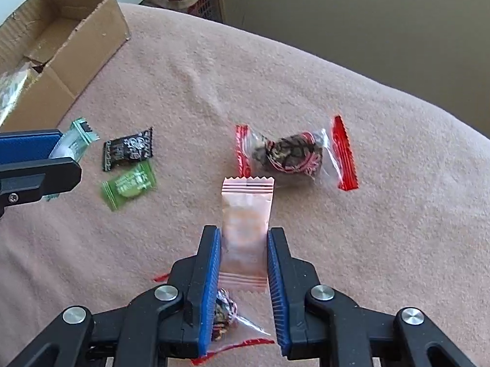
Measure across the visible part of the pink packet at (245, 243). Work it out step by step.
Physical size ≈ 4.7 cm
Edges: (244, 289), (248, 177)
Apparent size = √((248 - 244)² + (289 - 177)²) = 112 px
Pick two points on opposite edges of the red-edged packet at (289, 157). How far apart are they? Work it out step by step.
Physical size ≈ 8.0 cm
Edges: (238, 162), (351, 152)
Apparent size = √((351 - 238)² + (162 - 152)²) = 113 px
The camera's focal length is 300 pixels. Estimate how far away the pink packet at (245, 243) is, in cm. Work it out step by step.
Depth = focal length · physical size / apparent size = 300 · 4.7 / 112 = 12.6 cm
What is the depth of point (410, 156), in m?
0.211
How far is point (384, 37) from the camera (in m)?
0.589
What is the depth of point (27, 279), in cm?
19.4
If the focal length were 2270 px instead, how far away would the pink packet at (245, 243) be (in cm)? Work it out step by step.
Depth = focal length · physical size / apparent size = 2270 · 4.7 / 112 = 95.3 cm
